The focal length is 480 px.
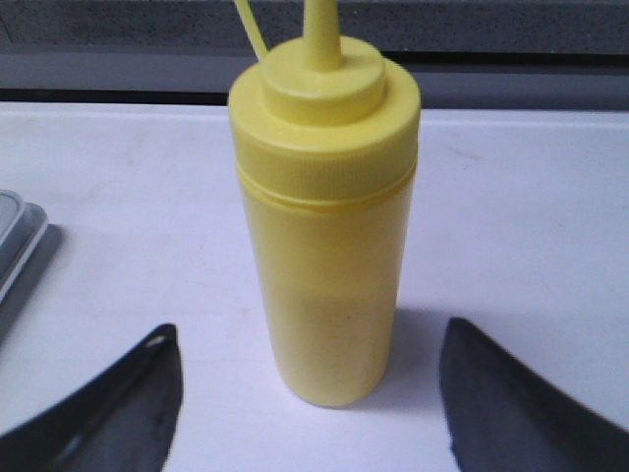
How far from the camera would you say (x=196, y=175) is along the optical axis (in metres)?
0.372

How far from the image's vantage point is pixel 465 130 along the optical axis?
1.311 ft

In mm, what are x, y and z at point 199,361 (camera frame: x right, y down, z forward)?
(-64, 73, 260)

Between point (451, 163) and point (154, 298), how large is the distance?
0.234 metres

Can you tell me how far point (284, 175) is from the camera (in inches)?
5.13

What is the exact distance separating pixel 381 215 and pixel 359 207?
0.036ft

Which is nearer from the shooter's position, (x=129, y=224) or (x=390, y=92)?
(x=390, y=92)

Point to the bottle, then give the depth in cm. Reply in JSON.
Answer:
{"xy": [326, 227], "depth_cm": 14.3}

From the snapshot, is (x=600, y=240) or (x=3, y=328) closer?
(x=3, y=328)

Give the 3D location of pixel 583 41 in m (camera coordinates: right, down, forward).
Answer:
(0.195, -0.136, 0.358)

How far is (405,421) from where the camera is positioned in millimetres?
234

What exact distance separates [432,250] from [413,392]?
0.098m

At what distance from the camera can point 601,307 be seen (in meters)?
0.273

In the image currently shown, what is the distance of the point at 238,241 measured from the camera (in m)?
0.321

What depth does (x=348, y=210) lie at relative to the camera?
139 mm

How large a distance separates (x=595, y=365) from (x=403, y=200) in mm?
171

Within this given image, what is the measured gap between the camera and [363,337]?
197mm

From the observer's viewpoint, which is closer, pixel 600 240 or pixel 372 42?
pixel 600 240
